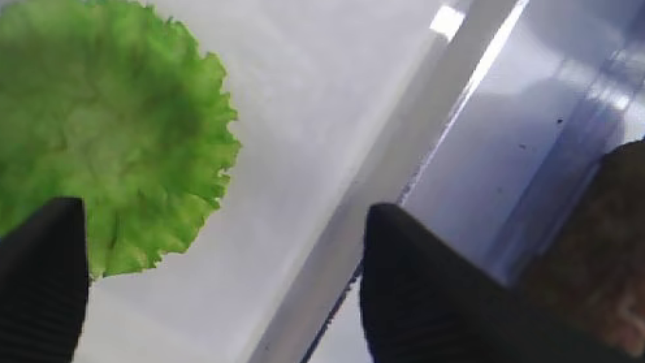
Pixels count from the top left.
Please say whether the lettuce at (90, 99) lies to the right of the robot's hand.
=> no
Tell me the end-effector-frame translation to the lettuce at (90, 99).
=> left: 56 mm, then down: 23 mm, then forward: 130 mm
